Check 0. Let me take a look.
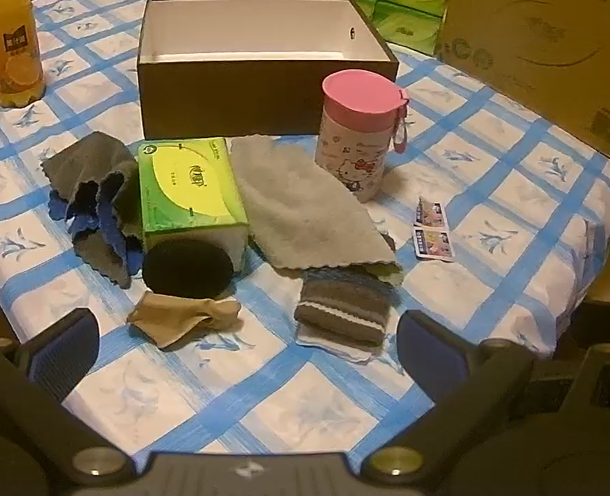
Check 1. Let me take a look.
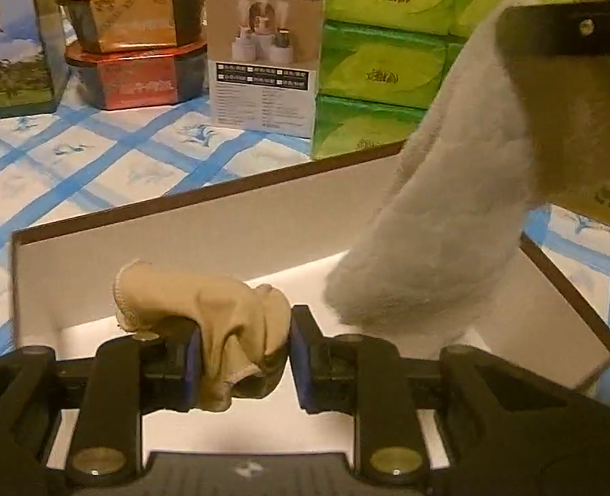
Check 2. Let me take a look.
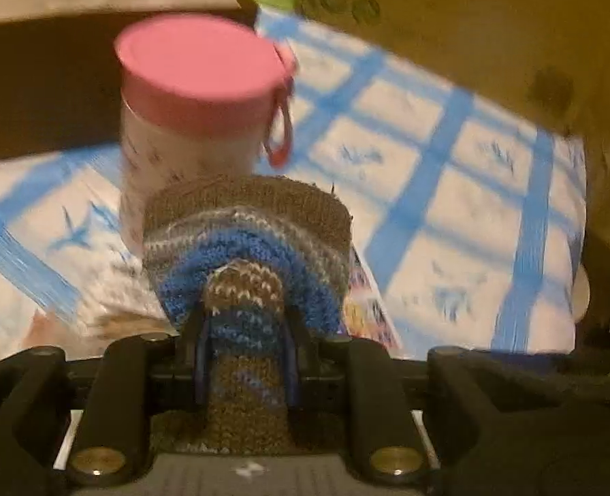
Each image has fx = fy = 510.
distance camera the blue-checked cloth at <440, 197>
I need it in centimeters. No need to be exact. 44
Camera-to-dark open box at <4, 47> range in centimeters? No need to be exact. 27
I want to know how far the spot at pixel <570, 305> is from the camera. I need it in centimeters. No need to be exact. 39
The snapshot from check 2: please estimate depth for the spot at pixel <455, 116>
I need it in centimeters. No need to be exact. 55
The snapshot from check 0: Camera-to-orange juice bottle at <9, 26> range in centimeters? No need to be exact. 59
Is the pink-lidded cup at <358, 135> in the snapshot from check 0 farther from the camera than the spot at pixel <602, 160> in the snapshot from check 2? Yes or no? No.
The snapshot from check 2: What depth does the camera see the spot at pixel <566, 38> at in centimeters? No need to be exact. 51
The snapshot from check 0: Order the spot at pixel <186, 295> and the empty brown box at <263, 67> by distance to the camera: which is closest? spot at pixel <186, 295>
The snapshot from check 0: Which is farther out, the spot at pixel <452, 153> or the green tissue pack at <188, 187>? spot at pixel <452, 153>
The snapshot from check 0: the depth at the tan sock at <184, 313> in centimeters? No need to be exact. 45
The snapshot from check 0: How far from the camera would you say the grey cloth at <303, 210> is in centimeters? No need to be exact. 54
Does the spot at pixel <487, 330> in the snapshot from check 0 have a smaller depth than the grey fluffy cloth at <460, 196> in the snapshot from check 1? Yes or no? No.
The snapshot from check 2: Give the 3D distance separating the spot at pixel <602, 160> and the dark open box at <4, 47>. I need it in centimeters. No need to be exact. 102
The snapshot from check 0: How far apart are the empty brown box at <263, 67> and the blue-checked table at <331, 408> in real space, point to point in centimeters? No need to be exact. 41
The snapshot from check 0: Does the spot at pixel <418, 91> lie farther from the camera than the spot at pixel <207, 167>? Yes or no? Yes.
